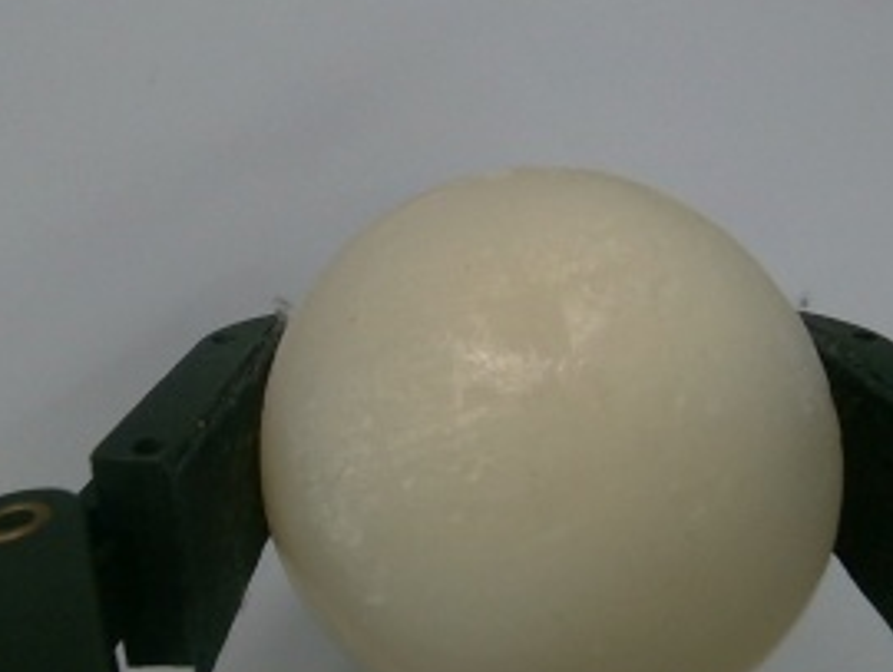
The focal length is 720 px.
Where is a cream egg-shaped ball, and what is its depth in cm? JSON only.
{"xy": [550, 448], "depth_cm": 6.8}
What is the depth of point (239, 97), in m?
0.201
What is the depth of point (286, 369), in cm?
7.9
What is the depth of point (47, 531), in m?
0.063
